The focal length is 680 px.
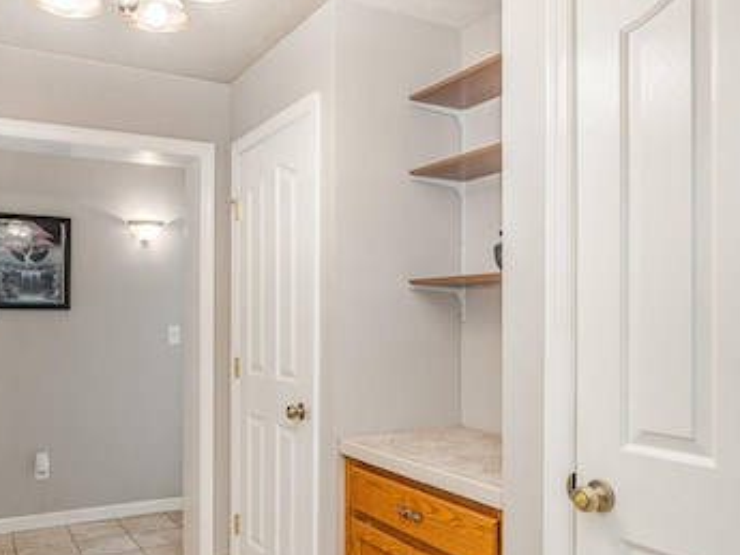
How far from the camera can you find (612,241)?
142 cm

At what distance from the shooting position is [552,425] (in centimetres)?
151

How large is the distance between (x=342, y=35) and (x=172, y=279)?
241 centimetres

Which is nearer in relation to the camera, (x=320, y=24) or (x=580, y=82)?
(x=580, y=82)

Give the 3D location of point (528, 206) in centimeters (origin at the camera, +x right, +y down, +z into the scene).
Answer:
(36, -16, 161)

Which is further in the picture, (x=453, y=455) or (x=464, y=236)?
(x=464, y=236)

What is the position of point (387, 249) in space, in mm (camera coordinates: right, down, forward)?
(56, -99, 2523)

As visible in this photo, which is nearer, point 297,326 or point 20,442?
point 297,326

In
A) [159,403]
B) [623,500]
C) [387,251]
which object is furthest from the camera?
[159,403]

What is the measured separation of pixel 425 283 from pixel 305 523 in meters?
1.03

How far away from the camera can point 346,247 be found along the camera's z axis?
95.6 inches

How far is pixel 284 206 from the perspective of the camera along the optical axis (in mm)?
2789

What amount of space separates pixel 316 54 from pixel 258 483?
71.4 inches

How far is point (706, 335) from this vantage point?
1264 mm

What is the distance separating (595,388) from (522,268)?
0.33 m

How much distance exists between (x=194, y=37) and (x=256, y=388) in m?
1.52

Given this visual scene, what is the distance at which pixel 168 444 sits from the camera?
4339mm

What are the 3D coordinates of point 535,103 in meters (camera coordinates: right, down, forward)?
(0.37, -0.39, 1.60)

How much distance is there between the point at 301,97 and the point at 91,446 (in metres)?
2.67

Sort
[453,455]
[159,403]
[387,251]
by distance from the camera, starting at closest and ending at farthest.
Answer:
[453,455]
[387,251]
[159,403]

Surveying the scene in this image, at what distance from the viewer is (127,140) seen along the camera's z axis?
311 centimetres

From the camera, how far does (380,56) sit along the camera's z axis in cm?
256

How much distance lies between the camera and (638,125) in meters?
1.39
